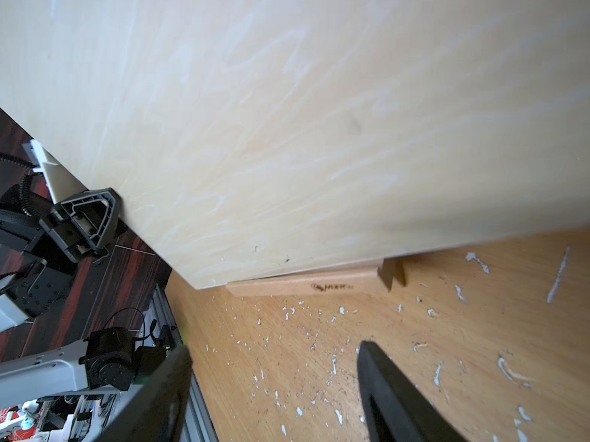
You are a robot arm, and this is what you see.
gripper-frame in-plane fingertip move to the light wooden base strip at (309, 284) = right 0.032 metres and down 0.060 metres
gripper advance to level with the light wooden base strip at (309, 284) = 0.109 metres
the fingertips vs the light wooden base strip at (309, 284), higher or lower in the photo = lower
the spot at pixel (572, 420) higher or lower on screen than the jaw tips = lower
